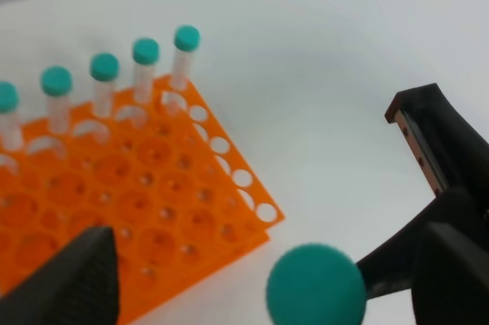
Aligning the TCP with the rack at pixel (140, 217) requires a shift to the left.
The estimated depth of the rack at pixel (140, 217) from the camera is 41.6cm.
